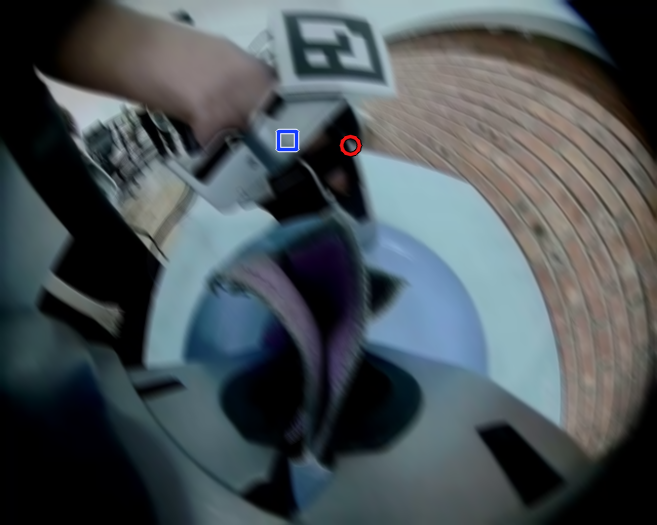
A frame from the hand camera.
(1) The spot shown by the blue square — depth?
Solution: ~0.064m
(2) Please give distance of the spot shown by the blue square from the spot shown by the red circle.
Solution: ~0.036m
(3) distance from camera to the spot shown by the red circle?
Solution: ~0.077m
